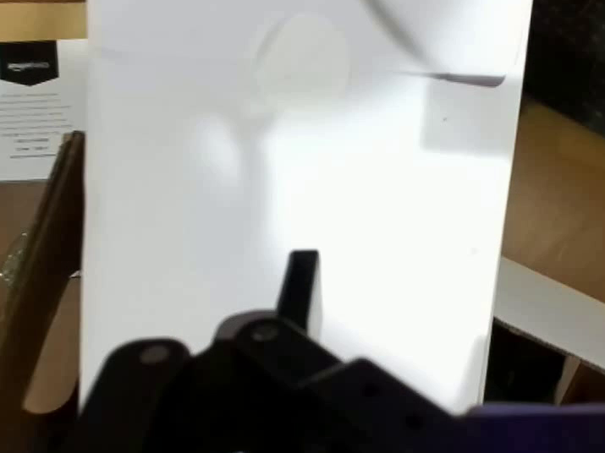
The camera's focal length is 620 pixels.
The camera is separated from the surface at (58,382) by 0.468 metres.
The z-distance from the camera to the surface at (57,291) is 0.444 metres.
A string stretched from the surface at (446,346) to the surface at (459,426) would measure 0.218 metres.
